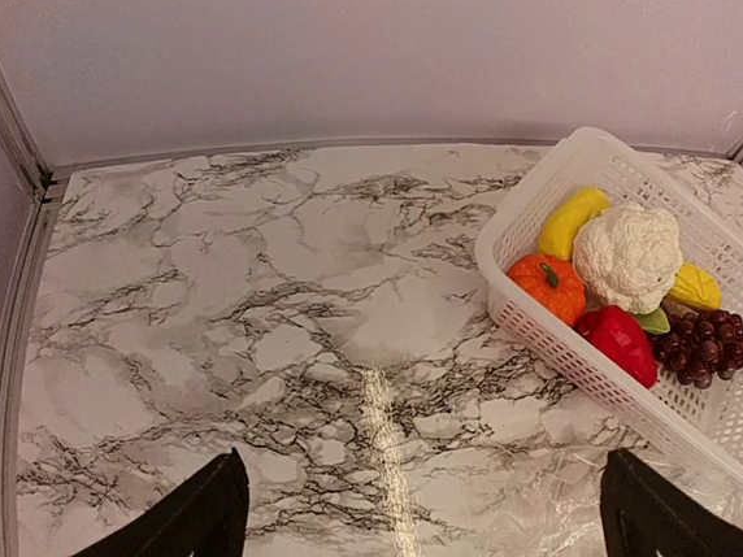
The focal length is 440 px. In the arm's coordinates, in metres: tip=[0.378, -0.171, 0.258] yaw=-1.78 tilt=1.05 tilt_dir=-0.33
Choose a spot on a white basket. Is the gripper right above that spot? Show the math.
White basket: at (735, 426)
Where the gripper would land: (360, 507)
Error right in the image: about 0.375 m
Error up in the image: about 0.040 m
Image right, in the arm's axes = (cos(yaw), sin(yaw)) = (cos(-1.78), sin(-1.78)) = (-0.208, -0.978)
Image up, in the arm's axes = (-sin(yaw), cos(yaw)) = (0.978, -0.208)
Move = error right * image right + error up * image up = 0.375 * (-0.208, -0.978) + 0.040 * (0.978, -0.208) = (-0.039, -0.375) m
New position = tip + move = (0.378, -0.171) + (-0.039, -0.375) = (0.339, -0.546) m
Distance to move = sqrt((-0.039)^2 + (-0.375)^2) = 0.377 m
Lined up (within 0.02 m)? 0.377 >= 0.02, so no
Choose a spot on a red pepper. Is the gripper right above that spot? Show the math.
Red pepper: at (611, 329)
Where the gripper would land: (360, 507)
Error right in the image: about 0.198 m
Error up in the image: about 0.132 m
Image right, in the arm's axes = (cos(yaw), sin(yaw)) = (cos(-1.78), sin(-1.78)) = (-0.208, -0.978)
Image up, in the arm's axes = (-sin(yaw), cos(yaw)) = (0.978, -0.208)
Move = error right * image right + error up * image up = 0.198 * (-0.208, -0.978) + 0.132 * (0.978, -0.208) = (0.088, -0.221) m
New position = tip + move = (0.378, -0.171) + (0.088, -0.221) = (0.466, -0.392) m
Distance to move = sqrt(0.088^2 + (-0.221)^2) = 0.238 m
Lined up (within 0.02 m)? 0.238 >= 0.02, so no
